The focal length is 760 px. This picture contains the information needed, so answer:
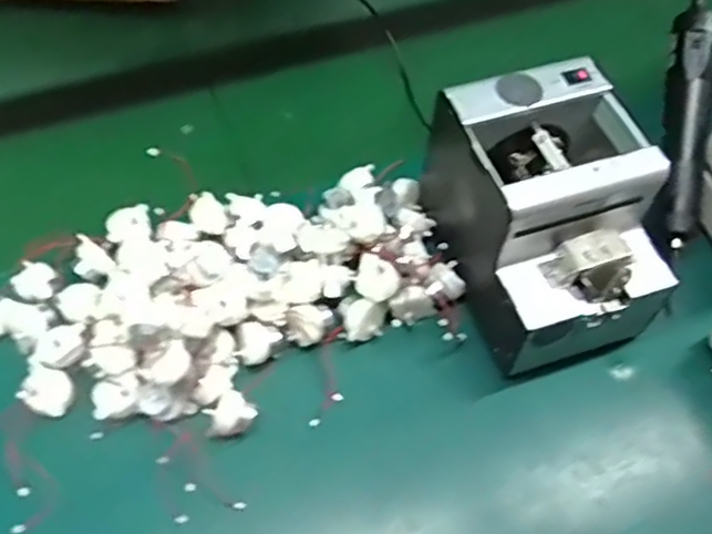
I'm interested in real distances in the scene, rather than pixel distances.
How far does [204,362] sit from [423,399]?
0.554ft

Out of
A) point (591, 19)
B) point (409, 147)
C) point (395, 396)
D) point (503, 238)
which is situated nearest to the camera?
point (503, 238)

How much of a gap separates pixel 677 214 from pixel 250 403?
372mm

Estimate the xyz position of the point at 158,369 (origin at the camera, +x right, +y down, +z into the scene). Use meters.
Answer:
(-0.138, 0.072, 0.526)

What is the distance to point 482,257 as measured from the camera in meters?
0.573

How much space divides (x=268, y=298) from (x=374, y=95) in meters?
0.294

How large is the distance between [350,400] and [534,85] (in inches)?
10.68

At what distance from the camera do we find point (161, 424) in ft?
1.765

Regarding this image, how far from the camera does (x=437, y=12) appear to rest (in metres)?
1.010

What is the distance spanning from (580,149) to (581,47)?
390 mm

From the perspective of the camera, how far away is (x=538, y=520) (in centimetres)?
54.0

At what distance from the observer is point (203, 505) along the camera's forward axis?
20.62 inches

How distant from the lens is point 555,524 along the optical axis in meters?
0.540

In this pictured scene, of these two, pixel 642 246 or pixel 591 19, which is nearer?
pixel 642 246

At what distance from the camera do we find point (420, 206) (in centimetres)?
65.9

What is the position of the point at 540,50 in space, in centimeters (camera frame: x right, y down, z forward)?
(22.8, -26.7, 95.1)

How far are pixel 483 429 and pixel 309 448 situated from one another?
13.2 centimetres

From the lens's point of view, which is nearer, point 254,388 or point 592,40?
point 254,388

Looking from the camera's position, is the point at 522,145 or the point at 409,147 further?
the point at 409,147

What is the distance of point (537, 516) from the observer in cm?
54.2

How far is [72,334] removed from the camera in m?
0.574

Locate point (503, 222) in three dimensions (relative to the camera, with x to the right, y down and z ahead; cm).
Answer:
(10.0, -3.0, 51.9)

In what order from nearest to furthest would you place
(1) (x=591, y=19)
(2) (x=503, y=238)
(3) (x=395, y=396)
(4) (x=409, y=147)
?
(2) (x=503, y=238), (3) (x=395, y=396), (4) (x=409, y=147), (1) (x=591, y=19)
